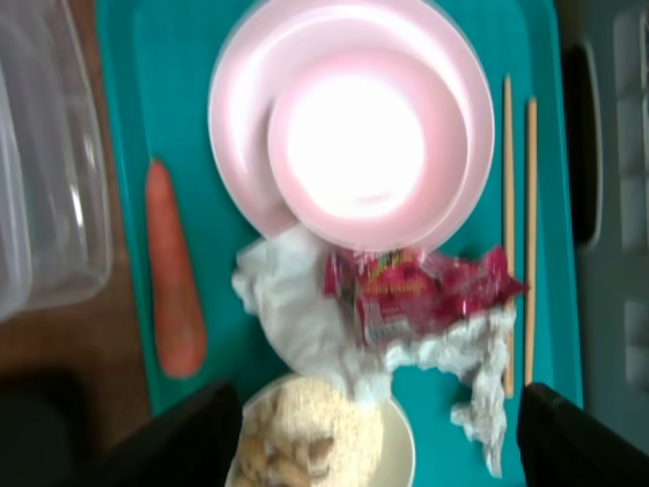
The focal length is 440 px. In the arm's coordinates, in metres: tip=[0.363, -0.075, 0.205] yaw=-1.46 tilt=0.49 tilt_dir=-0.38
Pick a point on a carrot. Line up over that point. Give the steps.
Carrot: pixel (180, 329)
Spot straight below the gripper: (307, 294)
Gap right in the image ~ -0.072 m
Gap up in the image ~ -0.021 m
Image right, in the arm's axes = (cos(yaw), sin(yaw)) = (cos(-1.46), sin(-1.46)) = (0.111, -0.994)
Image up, in the arm's axes = (-sin(yaw), cos(yaw)) = (0.994, 0.111)
Move = gap right * image right + gap up * image up = -0.072 * (0.111, -0.994) + (-0.021) * (0.994, 0.111) = (-0.029, 0.069) m
Goal = tip + move = (0.363, -0.075) + (-0.029, 0.069) = (0.334, -0.006) m
Length of the move = sqrt((-0.029)**2 + 0.069**2) = 0.075 m
Already lined up (within 0.02 m)? 0.075 >= 0.02, so no
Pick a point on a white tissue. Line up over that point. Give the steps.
White tissue: pixel (281, 264)
Spot straight below the gripper: (307, 294)
Gap right in the image ~ -0.014 m
Gap up in the image ~ 0.017 m
Image right, in the arm's axes = (cos(yaw), sin(yaw)) = (cos(-1.46), sin(-1.46)) = (0.111, -0.994)
Image up, in the arm's axes = (-sin(yaw), cos(yaw)) = (0.994, 0.111)
Move = gap right * image right + gap up * image up = -0.014 * (0.111, -0.994) + 0.017 * (0.994, 0.111) = (0.015, 0.016) m
Goal = tip + move = (0.363, -0.075) + (0.015, 0.016) = (0.378, -0.059) m
Length of the move = sqrt(0.015**2 + 0.016**2) = 0.022 m
Already lined up (within 0.02 m)? 0.022 >= 0.02, so no
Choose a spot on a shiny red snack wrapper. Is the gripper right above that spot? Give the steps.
Shiny red snack wrapper: pixel (411, 290)
Spot straight below the gripper: (307, 294)
Gap right in the image ~ 0.067 m
Gap up in the image ~ 0.000 m
Image right, in the arm's axes = (cos(yaw), sin(yaw)) = (cos(-1.46), sin(-1.46)) = (0.111, -0.994)
Image up, in the arm's axes = (-sin(yaw), cos(yaw)) = (0.994, 0.111)
Move = gap right * image right + gap up * image up = 0.067 * (0.111, -0.994) + 0.000 * (0.994, 0.111) = (0.007, -0.067) m
Goal = tip + move = (0.363, -0.075) + (0.007, -0.067) = (0.370, -0.142) m
Length of the move = sqrt(0.007**2 + (-0.067)**2) = 0.067 m
Lined up (within 0.02 m)? 0.067 >= 0.02, so no
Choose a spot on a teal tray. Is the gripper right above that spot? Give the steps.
Teal tray: pixel (161, 35)
Spot straight below the gripper: (307, 294)
Gap right in the image ~ -0.087 m
Gap up in the image ~ 0.156 m
Image right, in the arm's axes = (cos(yaw), sin(yaw)) = (cos(-1.46), sin(-1.46)) = (0.111, -0.994)
Image up, in the arm's axes = (-sin(yaw), cos(yaw)) = (0.994, 0.111)
Move = gap right * image right + gap up * image up = -0.087 * (0.111, -0.994) + 0.156 * (0.994, 0.111) = (0.145, 0.104) m
Goal = tip + move = (0.363, -0.075) + (0.145, 0.104) = (0.508, 0.029) m
Length of the move = sqrt(0.145**2 + 0.104**2) = 0.178 m
Lined up (within 0.02 m)? 0.178 >= 0.02, so no
